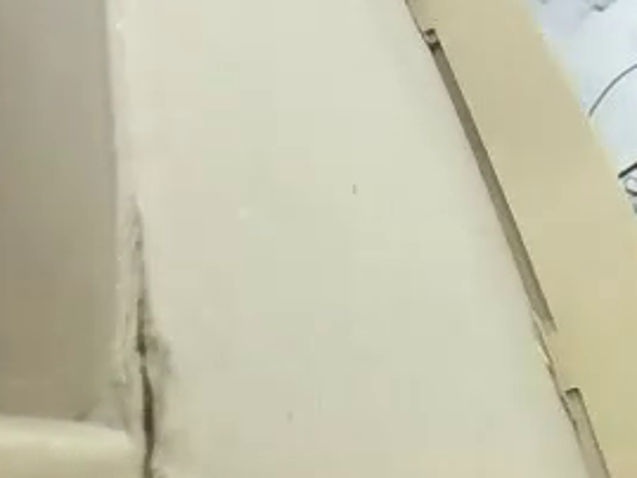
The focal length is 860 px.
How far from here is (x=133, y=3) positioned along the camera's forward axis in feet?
0.381

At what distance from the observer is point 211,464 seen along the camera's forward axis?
0.082 m

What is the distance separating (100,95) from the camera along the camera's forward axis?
0.103 meters

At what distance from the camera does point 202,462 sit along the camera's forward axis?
0.080m
